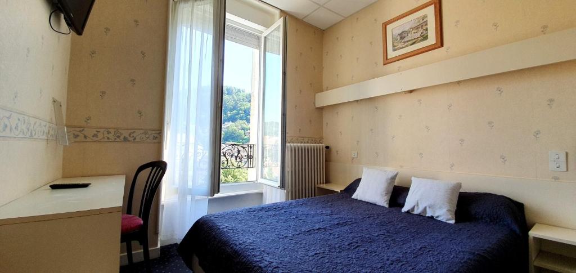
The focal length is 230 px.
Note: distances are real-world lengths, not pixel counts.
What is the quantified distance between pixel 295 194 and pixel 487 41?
2.49 m

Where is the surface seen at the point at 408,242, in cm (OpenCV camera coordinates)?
(72, 63, 135)

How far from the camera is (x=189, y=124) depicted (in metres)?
2.21

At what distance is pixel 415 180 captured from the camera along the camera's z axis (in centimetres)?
212

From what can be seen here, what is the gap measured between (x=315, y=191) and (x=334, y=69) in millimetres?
1805

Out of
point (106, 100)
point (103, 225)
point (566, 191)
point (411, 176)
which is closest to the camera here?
point (103, 225)

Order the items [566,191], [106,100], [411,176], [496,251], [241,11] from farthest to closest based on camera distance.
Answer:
[241,11] > [411,176] > [106,100] > [566,191] > [496,251]

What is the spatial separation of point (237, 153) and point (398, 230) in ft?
7.05

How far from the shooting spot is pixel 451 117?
7.18 feet

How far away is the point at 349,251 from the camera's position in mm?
1228

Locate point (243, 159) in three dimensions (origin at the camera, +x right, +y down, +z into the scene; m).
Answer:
(-0.62, 0.32, 3.14)

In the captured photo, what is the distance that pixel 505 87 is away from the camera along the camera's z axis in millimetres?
1896

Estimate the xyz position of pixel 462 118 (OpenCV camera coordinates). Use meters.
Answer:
(1.62, -0.17, 2.12)

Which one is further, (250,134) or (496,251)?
(250,134)

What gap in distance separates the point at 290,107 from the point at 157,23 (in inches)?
70.1

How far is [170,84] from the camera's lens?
7.47ft

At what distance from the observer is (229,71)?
3020 mm

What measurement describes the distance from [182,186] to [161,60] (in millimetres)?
1263

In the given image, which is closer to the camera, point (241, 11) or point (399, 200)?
point (399, 200)

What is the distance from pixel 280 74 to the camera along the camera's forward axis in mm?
2658

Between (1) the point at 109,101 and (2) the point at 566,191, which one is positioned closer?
(2) the point at 566,191

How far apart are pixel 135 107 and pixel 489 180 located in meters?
3.22

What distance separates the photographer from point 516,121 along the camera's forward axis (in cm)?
184
